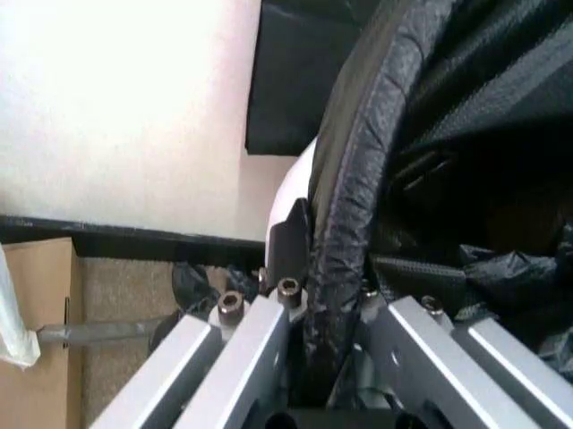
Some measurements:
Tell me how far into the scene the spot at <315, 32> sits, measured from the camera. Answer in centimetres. Maybe 26.9 centimetres.
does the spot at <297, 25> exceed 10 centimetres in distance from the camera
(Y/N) Y
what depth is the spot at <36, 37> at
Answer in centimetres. Looks like 26.5 centimetres.
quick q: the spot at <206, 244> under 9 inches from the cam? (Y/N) N
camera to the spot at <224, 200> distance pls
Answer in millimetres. Looks like 420 millimetres.
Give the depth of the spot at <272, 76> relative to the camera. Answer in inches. It's roughly 11.3 inches from the lens.
